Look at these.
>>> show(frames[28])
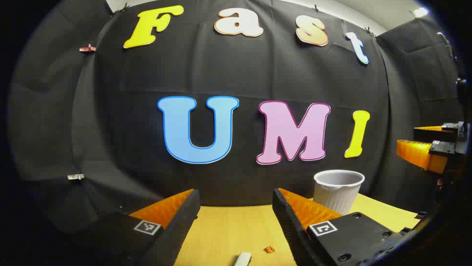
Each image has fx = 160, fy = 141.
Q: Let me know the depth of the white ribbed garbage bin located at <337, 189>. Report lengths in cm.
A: 42.0
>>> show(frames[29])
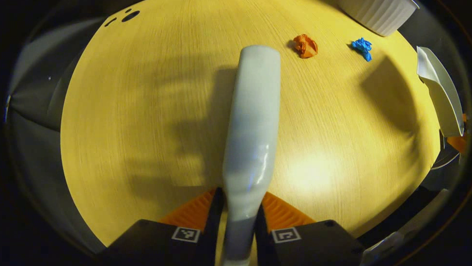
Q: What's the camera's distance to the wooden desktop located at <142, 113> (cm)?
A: 15.5
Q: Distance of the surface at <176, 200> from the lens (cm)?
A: 14.5
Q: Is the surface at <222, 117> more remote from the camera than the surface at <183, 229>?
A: yes
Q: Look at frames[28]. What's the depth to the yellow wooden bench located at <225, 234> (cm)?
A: 43.0
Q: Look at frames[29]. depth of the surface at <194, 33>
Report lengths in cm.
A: 16.4
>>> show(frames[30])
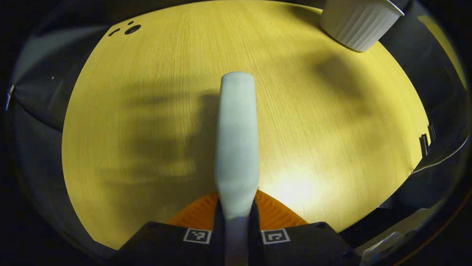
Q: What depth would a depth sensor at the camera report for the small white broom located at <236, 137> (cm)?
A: 11.0
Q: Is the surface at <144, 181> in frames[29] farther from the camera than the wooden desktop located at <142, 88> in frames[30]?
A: no
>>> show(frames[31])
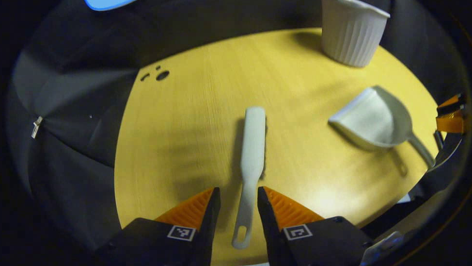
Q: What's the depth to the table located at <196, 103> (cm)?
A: 31.8
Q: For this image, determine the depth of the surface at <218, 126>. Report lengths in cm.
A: 28.3
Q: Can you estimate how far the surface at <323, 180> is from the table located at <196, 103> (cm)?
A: 29.6
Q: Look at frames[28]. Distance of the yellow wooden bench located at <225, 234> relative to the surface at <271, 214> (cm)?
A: 22.4
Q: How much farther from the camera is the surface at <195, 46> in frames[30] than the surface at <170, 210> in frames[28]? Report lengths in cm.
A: 10.3
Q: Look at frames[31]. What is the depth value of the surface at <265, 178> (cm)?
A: 23.3
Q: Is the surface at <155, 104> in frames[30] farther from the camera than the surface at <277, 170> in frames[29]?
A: yes
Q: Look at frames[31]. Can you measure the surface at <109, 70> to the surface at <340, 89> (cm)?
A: 65.7
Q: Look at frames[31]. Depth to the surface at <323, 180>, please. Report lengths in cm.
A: 21.0
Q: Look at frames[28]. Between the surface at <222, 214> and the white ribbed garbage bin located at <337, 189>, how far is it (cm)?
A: 46.0
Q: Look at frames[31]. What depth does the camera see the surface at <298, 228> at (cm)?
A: 7.1
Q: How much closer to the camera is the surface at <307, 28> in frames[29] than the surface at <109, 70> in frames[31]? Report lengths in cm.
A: 17.1
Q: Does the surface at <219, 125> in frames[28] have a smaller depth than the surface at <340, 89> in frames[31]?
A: no
